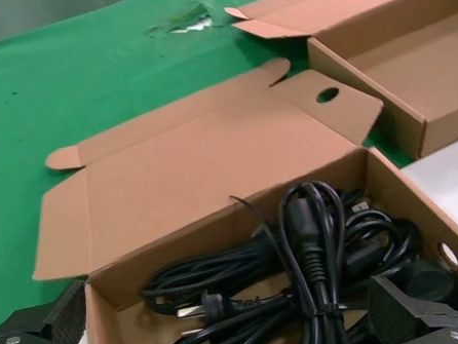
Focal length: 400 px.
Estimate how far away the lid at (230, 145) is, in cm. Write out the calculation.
Physical size: about 32.5 cm
Edges: (40, 225), (360, 92)
Apparent size = sqrt((360 - 40)^2 + (225 - 92)^2) = 347 px
Depth = focal length * physical size / apparent size = 400 * 32.5 / 347 = 37.5 cm
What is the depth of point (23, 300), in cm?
35.0
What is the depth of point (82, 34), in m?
0.702
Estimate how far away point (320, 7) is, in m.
0.585
